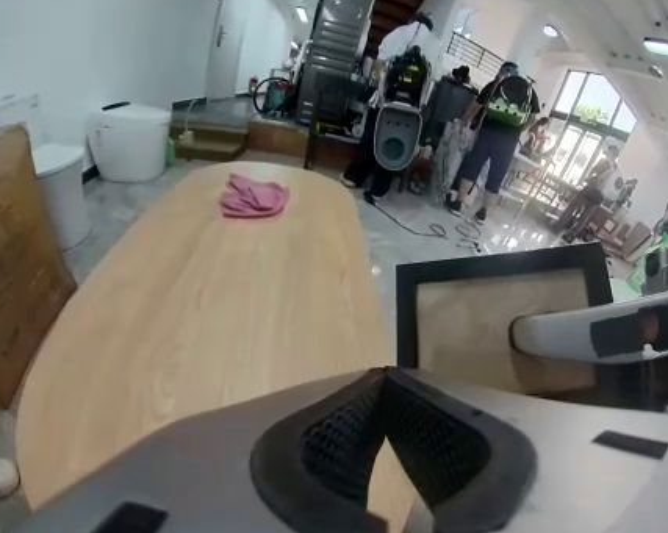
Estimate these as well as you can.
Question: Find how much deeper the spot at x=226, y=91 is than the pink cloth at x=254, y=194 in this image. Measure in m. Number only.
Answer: 2.60

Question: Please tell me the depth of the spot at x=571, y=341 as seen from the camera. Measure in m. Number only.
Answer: 0.08

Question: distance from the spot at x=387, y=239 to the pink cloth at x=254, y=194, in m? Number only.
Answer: 1.01

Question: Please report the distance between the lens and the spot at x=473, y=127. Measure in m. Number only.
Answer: 1.81

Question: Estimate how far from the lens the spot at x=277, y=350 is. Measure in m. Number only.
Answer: 0.30

